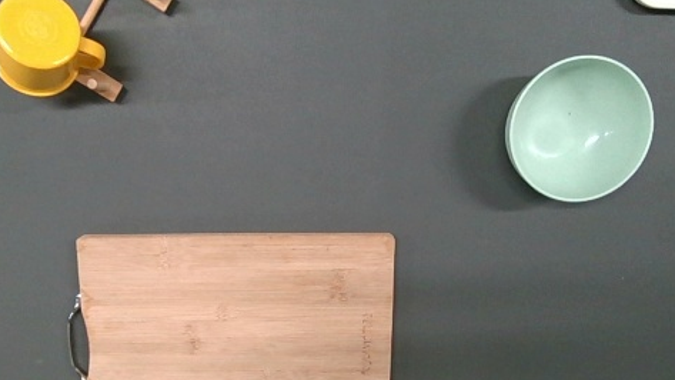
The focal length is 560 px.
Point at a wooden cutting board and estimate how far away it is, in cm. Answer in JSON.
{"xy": [237, 336], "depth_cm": 59.6}
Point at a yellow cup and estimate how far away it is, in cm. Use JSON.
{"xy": [39, 43], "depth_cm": 45.2}
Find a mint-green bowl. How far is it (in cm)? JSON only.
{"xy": [580, 127], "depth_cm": 55.5}
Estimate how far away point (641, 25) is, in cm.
54.8
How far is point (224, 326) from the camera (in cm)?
59.5
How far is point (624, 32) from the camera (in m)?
0.549
